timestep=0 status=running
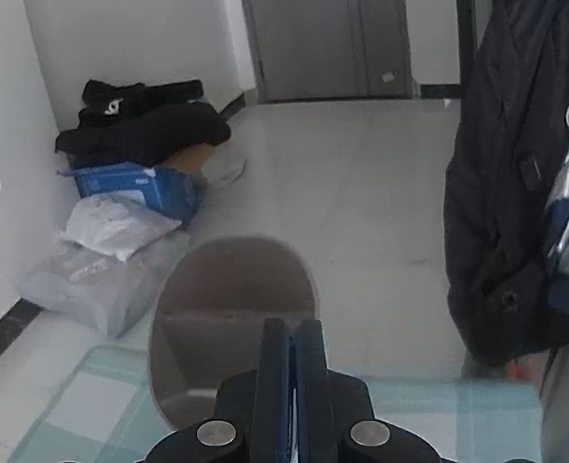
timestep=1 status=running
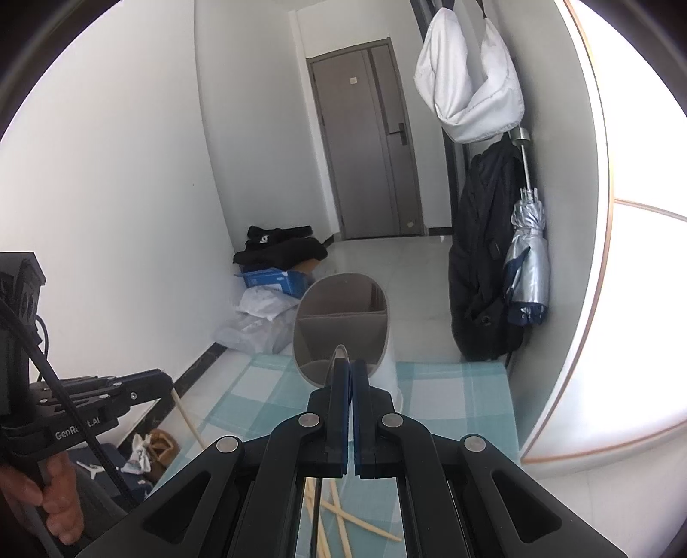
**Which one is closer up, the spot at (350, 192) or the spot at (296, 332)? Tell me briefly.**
It looks like the spot at (296, 332) is nearer.

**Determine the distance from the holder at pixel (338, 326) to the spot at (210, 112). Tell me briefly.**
Approximately 1.53 m.

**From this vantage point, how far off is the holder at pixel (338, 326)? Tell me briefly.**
It's roughly 0.29 m from the lens.

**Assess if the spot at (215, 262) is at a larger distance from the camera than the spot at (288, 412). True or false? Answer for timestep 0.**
true

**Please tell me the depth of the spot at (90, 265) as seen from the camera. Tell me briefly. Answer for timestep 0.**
Estimated at 1.22 m.

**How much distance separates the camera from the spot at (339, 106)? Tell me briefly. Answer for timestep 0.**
Approximately 2.41 m.

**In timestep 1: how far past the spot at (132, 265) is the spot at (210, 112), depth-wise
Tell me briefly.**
The spot at (210, 112) is 0.28 m farther back.

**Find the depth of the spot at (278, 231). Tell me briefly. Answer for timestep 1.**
I'd say 1.44 m.

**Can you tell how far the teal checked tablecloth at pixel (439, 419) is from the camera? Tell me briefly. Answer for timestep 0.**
That's 0.36 m.

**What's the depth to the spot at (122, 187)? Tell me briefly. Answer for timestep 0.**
Estimated at 1.39 m.

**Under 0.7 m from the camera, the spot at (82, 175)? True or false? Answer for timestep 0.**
false

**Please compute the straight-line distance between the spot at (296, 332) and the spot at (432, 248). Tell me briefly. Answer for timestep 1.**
Around 1.97 m, point to point.

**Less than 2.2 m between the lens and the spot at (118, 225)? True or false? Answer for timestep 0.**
true

